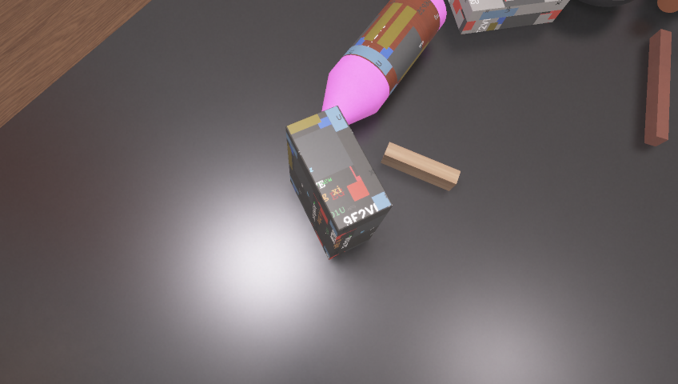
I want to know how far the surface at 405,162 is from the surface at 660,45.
380 millimetres
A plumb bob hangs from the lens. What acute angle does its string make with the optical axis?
19 degrees
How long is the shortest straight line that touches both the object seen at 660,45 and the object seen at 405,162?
245 millimetres
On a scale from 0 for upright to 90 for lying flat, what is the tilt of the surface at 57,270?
90 degrees
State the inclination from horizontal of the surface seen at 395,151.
0 degrees
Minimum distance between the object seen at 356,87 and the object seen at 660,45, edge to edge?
273 millimetres
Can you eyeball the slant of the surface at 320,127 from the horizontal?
0 degrees
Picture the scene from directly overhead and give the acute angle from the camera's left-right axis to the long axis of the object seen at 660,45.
73 degrees
